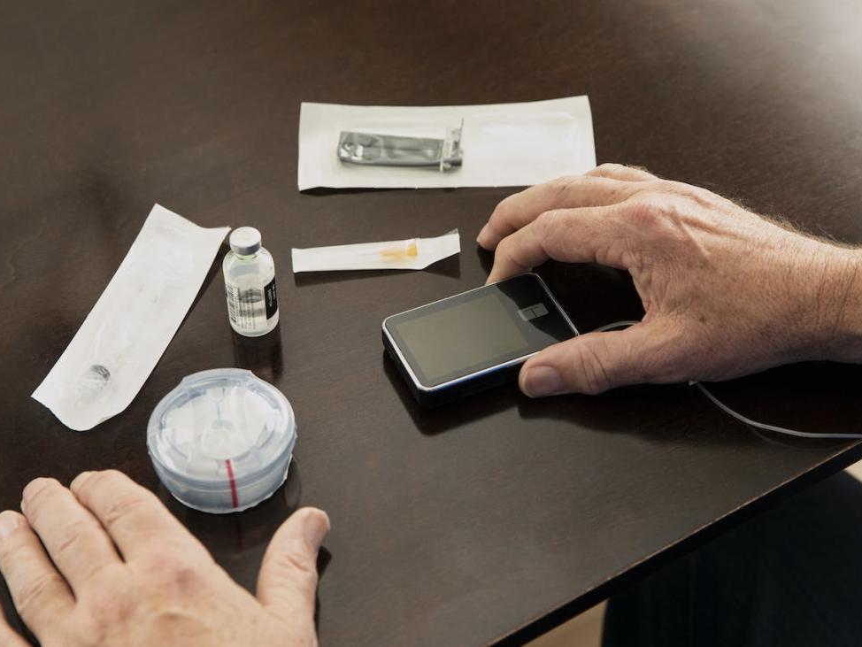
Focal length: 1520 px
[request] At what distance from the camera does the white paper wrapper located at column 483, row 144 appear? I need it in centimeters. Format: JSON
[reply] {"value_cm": 101.2}
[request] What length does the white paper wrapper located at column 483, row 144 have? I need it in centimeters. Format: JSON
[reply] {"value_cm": 19.5}
